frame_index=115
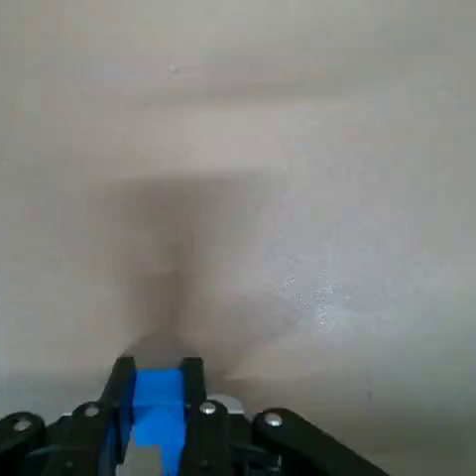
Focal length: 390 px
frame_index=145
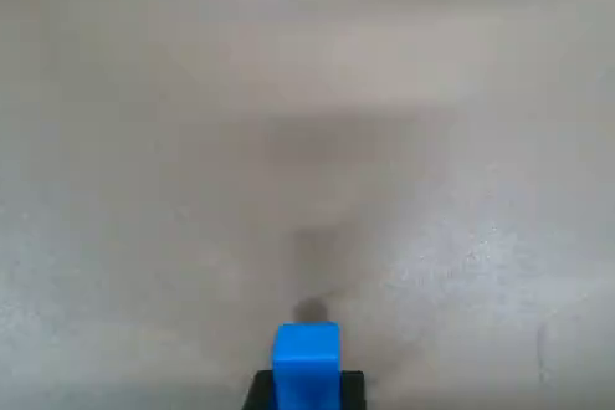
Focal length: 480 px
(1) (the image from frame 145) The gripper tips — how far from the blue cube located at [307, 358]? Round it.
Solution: 0.03 m
